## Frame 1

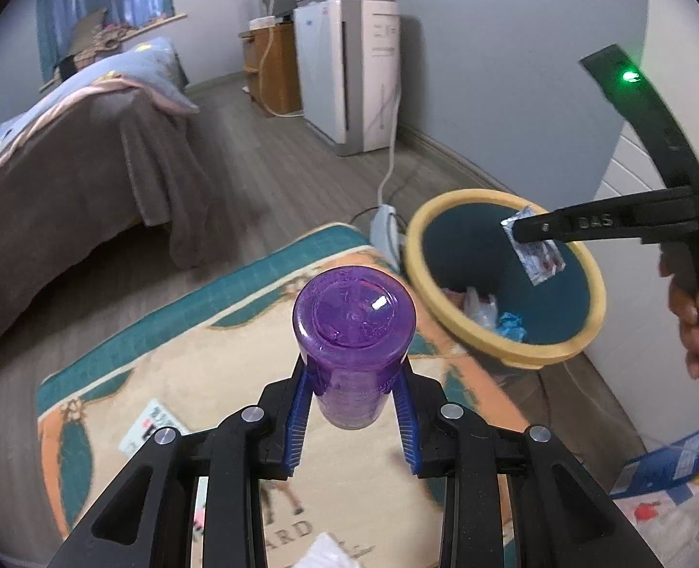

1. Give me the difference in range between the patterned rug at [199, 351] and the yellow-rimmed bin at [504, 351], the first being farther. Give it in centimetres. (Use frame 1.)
4.0 cm
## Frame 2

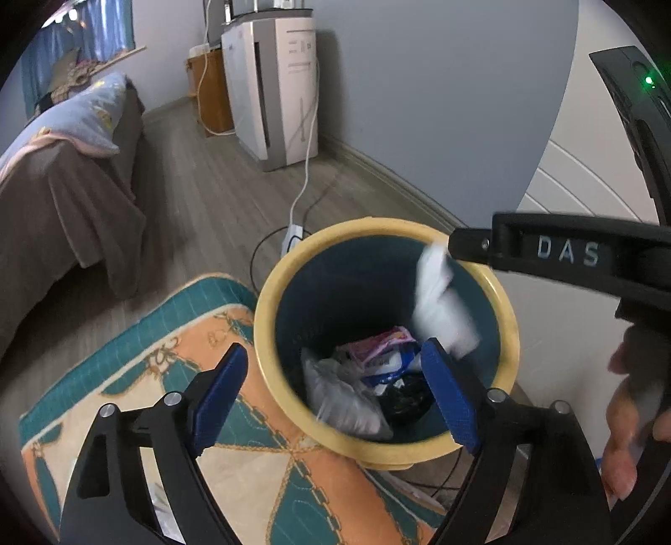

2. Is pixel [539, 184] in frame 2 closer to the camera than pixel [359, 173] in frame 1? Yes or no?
yes
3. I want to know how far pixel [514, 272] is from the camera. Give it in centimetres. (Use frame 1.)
43.3 cm
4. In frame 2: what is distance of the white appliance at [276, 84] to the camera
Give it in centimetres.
62.9 cm
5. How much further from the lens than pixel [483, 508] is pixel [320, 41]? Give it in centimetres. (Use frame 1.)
66.9 cm
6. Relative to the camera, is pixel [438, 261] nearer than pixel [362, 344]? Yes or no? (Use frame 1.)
no
